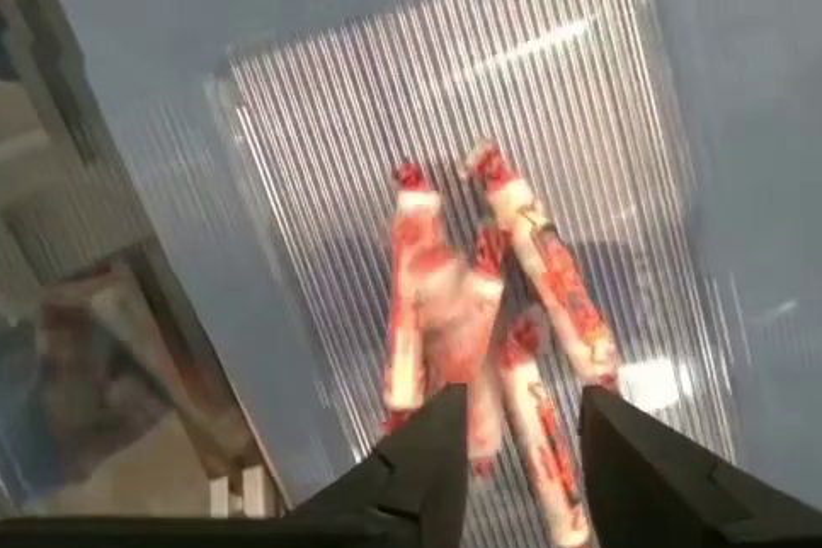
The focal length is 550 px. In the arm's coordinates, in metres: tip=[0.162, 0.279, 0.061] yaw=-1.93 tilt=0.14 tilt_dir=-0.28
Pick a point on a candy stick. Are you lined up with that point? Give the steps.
Candy stick: pixel (547, 262)
Where the gripper would land: (515, 327)
Gap right in the picture ≈ 0.008 m
Gap up in the picture ≈ 0.020 m
Picture right, in the arm's axes = (cos(yaw), sin(yaw)) = (cos(-1.93), sin(-1.93)) = (-0.352, -0.936)
Picture up, in the arm's axes = (-sin(yaw), cos(yaw)) = (0.936, -0.352)
Move = gap right × picture right + gap up × picture up = 0.008 × (-0.352, -0.936) + 0.020 × (0.936, -0.352) = (0.016, -0.015) m
Goal = tip + move = (0.162, 0.279) + (0.016, -0.015) = (0.178, 0.264) m
Distance to move = √(0.016² + (-0.015)²) = 0.022 m
Lined up (within 0.02 m)? 0.022 ≥ 0.02, so no
